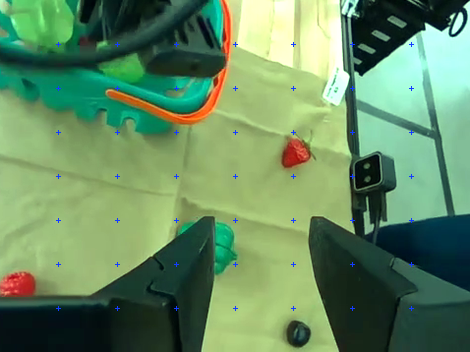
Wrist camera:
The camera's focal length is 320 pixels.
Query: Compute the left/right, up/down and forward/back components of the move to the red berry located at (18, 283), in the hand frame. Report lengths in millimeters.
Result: 174 left, 98 down, 96 forward
